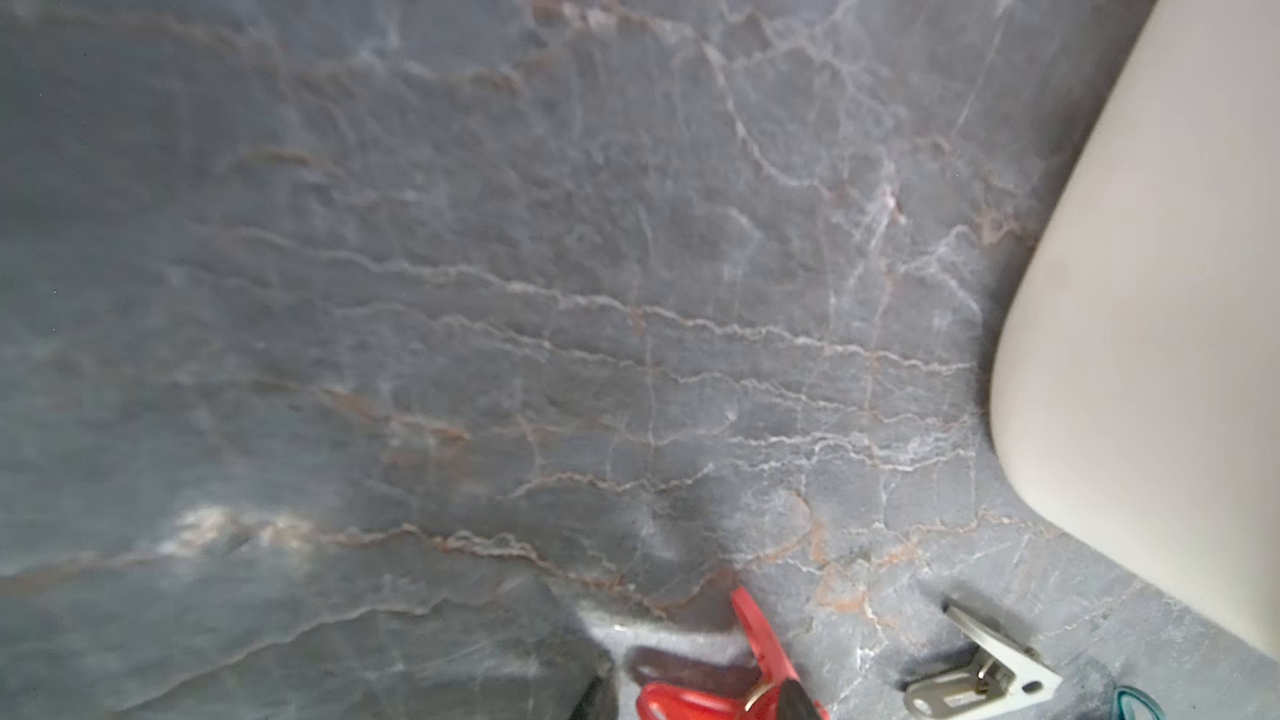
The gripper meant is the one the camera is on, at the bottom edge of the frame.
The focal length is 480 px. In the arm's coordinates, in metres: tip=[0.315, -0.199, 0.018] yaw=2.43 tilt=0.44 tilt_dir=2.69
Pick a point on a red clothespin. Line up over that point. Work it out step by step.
Red clothespin: at (703, 718)
Spot straight below the gripper: (679, 679)
Error right in the picture: about 0.003 m
Error up in the picture: about -0.007 m
Picture right, in the arm's axes = (cos(yaw), sin(yaw)) = (cos(2.43), sin(2.43)) = (-0.757, 0.653)
Picture up, in the arm's axes = (-sin(yaw), cos(yaw)) = (-0.653, -0.757)
Move = error right * picture right + error up * picture up = 0.003 * (-0.757, 0.653) + (-0.007) * (-0.653, -0.757) = (0.002, 0.007) m
Goal = tip + move = (0.315, -0.199) + (0.002, 0.007) = (0.317, -0.192) m
Length of the move = sqrt(0.002^2 + 0.007^2) = 0.007 m
Lined up before the move (within 0.02 m)? 0.007 < 0.02, so yes
